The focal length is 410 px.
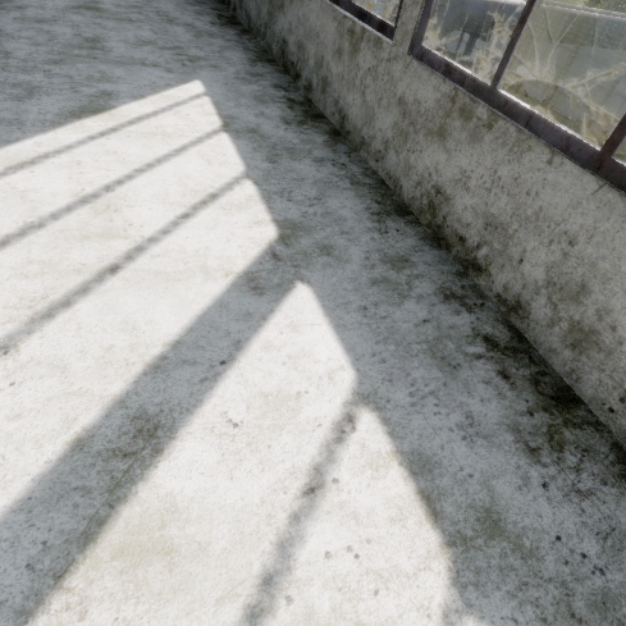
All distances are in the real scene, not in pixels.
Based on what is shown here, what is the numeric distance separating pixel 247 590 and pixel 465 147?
2.26 m

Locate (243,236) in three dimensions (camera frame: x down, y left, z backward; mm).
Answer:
(-438, 390, -2289)

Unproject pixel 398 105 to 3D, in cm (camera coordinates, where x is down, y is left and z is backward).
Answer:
(-142, -58, -272)

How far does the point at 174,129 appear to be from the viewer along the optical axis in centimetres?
302

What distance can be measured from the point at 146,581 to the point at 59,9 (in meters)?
5.97

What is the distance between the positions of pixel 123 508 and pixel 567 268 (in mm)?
1982

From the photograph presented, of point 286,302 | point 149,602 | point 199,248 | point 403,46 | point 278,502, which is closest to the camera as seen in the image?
point 149,602

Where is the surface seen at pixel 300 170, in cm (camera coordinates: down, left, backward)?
(-103, 9, -291)

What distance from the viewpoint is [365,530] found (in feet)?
4.45

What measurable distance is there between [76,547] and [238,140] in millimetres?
2747

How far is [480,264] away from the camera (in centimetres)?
230

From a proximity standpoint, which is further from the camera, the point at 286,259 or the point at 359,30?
the point at 359,30

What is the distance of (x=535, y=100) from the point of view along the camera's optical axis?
73.6 ft

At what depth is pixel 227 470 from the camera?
1.41 m

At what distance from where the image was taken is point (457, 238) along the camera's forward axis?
2435 mm

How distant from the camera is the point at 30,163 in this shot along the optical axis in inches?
95.2

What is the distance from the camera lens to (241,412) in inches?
61.5

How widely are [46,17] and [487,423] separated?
5768 mm

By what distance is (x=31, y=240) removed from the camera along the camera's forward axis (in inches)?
78.2

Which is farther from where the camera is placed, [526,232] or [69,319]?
[526,232]

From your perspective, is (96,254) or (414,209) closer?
(96,254)

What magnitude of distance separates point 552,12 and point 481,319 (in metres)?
8.79

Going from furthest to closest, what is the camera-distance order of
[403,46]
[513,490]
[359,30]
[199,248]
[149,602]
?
[359,30] > [403,46] > [199,248] > [513,490] > [149,602]
